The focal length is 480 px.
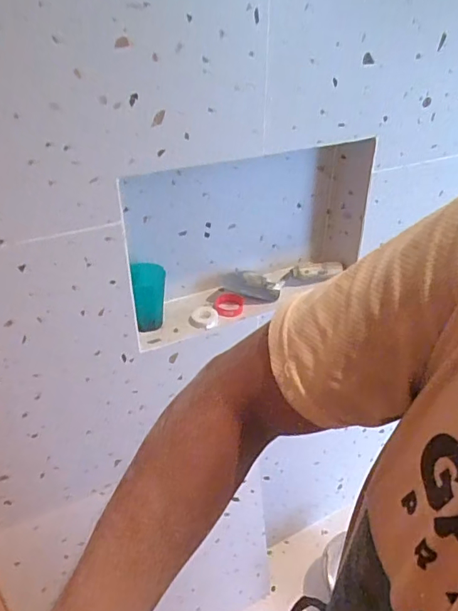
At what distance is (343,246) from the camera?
3.410ft

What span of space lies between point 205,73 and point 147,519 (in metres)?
0.57

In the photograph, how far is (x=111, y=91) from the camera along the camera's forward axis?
610 mm

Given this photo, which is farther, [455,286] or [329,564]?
[329,564]

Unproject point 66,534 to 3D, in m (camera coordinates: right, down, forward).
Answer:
(-0.332, 0.466, 0.971)

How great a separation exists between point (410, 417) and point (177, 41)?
0.55 meters

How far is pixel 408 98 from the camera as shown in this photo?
860 millimetres

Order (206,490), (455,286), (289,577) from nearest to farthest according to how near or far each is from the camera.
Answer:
(455,286)
(206,490)
(289,577)

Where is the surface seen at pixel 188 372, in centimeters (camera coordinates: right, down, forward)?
(-7.9, 13.1, 93.5)

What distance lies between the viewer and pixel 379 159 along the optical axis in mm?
902

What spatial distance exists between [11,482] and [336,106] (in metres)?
0.87

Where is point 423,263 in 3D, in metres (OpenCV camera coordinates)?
(0.105, -0.022, 0.256)

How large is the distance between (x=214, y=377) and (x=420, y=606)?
183 millimetres

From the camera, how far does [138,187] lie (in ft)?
2.69

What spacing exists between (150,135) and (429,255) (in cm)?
51.5

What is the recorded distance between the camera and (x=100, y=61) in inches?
23.15

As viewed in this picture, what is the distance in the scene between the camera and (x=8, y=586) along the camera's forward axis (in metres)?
0.94

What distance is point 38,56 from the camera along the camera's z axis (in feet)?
1.80

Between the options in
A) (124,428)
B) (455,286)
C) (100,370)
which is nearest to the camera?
(455,286)

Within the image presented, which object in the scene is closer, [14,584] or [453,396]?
[453,396]

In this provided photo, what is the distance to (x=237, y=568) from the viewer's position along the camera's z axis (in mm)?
1273

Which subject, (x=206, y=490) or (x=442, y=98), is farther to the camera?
(x=442, y=98)

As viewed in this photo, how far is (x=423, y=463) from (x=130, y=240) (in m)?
0.71
